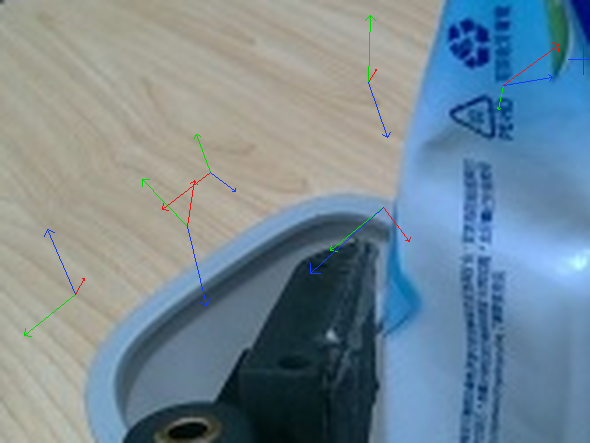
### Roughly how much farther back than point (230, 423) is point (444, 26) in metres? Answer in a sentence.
The front-to-back separation from point (230, 423) back to point (444, 26) is 0.027 m.

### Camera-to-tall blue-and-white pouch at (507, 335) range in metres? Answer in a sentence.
As far as I can tell, the tall blue-and-white pouch at (507, 335) is 0.114 m from the camera.

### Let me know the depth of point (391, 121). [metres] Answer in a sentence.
Seen from the camera, point (391, 121) lies at a depth of 0.368 m.

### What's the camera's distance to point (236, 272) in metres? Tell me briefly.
The distance from the camera to point (236, 272) is 0.168 m.

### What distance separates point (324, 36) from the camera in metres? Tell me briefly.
Along the camera's viewing axis, point (324, 36) is 0.429 m out.

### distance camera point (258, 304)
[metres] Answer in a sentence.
Relative to the camera, point (258, 304) sits at a depth of 0.171 m.

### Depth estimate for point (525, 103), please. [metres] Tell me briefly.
Point (525, 103) sits 0.098 m from the camera.

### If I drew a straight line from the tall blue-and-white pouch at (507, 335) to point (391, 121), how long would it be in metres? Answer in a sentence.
Measured point to point, the tall blue-and-white pouch at (507, 335) and point (391, 121) are 0.263 m apart.

